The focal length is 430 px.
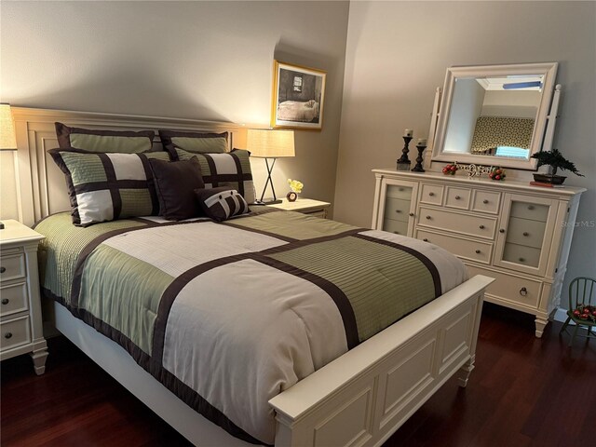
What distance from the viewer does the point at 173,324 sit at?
56.1 inches

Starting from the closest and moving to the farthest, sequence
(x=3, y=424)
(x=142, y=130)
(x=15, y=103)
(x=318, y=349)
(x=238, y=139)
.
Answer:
(x=318, y=349) → (x=3, y=424) → (x=15, y=103) → (x=142, y=130) → (x=238, y=139)

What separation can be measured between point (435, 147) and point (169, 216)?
2.40 meters

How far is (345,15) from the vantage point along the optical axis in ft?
13.7

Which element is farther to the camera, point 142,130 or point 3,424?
point 142,130

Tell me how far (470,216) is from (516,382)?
126cm

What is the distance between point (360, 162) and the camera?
4336 millimetres

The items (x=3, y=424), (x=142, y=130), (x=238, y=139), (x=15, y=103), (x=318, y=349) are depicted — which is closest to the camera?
(x=318, y=349)

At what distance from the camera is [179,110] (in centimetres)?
304

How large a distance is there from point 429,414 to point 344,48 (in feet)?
11.3

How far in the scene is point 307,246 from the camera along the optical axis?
1.94 m

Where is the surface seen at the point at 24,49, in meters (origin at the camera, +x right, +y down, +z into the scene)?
(-1.45, -0.92, 2.28)

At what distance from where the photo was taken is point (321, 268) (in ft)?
5.39

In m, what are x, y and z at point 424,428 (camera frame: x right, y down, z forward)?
(0.57, 0.93, 1.95)

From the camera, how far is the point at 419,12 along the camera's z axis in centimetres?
374

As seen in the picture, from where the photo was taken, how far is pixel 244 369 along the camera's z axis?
47.4 inches

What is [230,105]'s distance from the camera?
3383 millimetres

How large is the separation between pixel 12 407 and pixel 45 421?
0.21 m

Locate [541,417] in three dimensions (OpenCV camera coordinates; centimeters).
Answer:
(118, 94, 207)

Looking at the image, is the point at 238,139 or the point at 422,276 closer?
the point at 422,276

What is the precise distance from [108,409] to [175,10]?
96.5 inches

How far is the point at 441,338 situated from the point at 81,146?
211cm
